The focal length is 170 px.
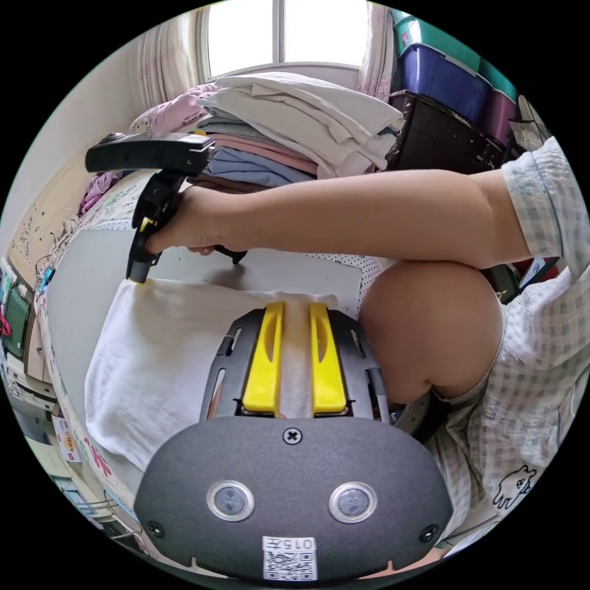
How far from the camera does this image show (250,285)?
0.851ft

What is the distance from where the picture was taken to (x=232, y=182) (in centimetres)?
30.2

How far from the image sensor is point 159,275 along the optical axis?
0.252 m
